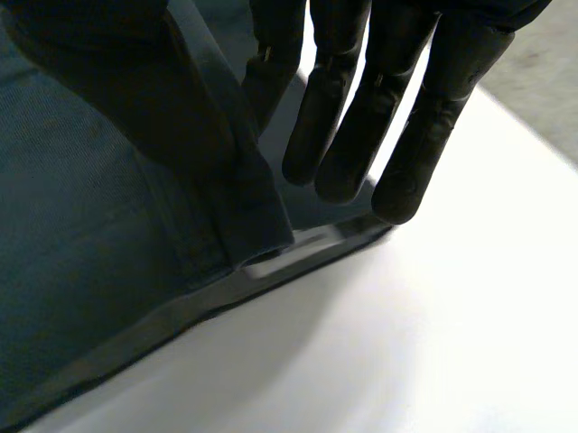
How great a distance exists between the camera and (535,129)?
56.7 cm

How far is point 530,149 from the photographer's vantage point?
507 mm

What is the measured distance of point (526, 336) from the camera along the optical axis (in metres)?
0.269

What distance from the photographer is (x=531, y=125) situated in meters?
0.568

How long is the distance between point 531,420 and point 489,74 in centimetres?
53.8

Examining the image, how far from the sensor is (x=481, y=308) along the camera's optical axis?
0.878 ft

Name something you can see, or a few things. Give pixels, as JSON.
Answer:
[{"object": "shorts", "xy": [82, 271]}, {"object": "pale label", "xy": [293, 252]}]

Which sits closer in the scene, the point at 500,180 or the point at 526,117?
the point at 500,180

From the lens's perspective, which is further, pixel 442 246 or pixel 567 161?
pixel 567 161

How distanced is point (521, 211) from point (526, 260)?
0.076 metres

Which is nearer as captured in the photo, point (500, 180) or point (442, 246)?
point (442, 246)

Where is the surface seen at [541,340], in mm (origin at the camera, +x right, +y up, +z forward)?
(199, -99, 274)

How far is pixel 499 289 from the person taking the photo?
28.9cm

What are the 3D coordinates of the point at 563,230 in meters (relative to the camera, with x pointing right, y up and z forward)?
(0.314, -0.019, 0.399)

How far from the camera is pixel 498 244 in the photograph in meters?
0.325

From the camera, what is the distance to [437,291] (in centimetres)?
26.0

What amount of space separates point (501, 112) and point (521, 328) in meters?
0.401

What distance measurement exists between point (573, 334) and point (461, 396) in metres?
0.154
